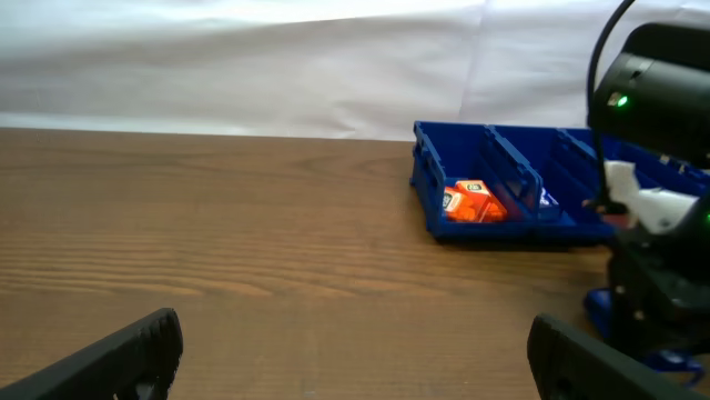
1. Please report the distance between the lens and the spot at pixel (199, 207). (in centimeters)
41.7 centimeters
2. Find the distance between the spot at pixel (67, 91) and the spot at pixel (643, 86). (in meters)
0.690 meters
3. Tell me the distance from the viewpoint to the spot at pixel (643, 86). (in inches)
7.6 inches
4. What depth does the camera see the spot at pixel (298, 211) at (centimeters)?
41.9 centimeters
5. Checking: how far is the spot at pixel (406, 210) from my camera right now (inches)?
17.1 inches
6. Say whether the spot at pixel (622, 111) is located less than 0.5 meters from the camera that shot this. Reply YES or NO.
YES
